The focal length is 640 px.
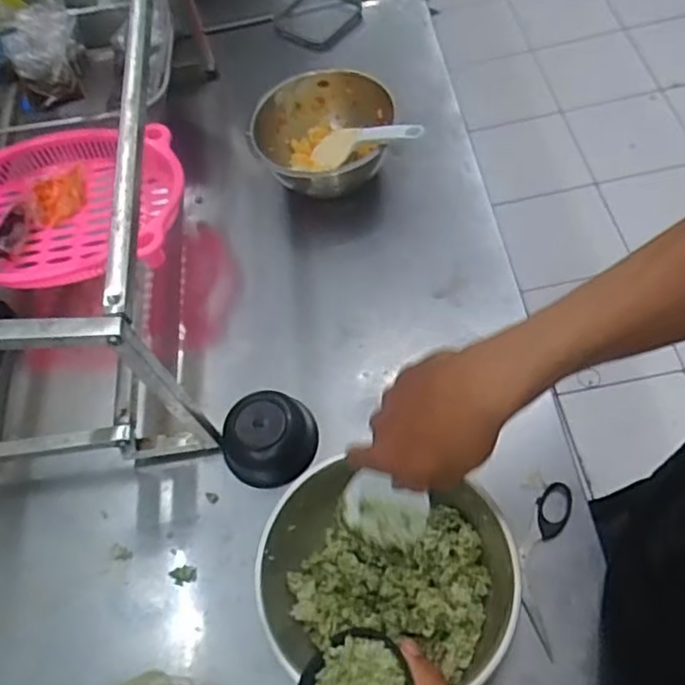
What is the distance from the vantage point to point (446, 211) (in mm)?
741

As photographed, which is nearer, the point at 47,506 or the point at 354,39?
the point at 47,506

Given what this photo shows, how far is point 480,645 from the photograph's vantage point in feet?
1.571

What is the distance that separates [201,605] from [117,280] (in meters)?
0.291

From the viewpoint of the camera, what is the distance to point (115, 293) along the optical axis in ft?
1.471

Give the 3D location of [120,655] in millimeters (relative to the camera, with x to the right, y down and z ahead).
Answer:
(-189, 266, 531)

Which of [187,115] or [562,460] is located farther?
[187,115]

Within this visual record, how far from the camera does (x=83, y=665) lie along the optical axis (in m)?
0.537

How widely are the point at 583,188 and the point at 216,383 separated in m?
1.469

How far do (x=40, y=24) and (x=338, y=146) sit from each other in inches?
17.10

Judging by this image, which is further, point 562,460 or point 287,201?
point 287,201

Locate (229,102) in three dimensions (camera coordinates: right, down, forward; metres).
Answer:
(-0.170, -0.358, 0.962)

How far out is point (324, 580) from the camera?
0.524 metres

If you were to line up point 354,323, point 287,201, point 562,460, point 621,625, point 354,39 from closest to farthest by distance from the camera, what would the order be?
point 621,625
point 562,460
point 354,323
point 287,201
point 354,39

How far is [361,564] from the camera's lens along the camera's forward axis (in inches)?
21.03

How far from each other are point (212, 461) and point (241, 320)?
0.520ft

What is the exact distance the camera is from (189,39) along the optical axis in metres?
0.923

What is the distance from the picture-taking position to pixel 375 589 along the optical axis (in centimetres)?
52.5

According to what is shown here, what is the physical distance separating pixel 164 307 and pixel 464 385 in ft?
1.720

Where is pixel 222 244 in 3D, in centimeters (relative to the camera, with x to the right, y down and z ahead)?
(-15.0, -12.2, 79.8)

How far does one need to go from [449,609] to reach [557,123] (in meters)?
1.766

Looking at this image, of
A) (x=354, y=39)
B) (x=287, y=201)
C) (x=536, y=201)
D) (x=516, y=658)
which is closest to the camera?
(x=516, y=658)

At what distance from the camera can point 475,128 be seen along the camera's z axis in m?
1.942
